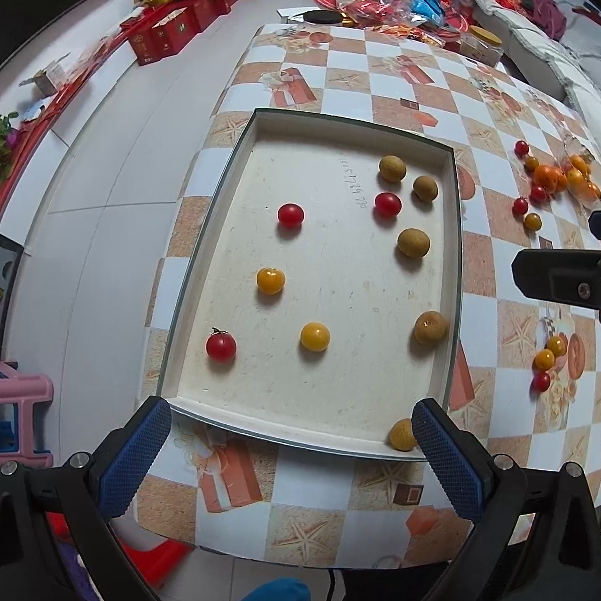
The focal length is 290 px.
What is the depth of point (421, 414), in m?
0.100
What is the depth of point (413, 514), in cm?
18.9
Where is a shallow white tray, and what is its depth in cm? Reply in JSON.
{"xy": [338, 400], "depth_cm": 21.3}
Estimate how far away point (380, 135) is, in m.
0.239
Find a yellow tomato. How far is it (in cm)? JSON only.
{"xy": [269, 279], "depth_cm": 21.3}
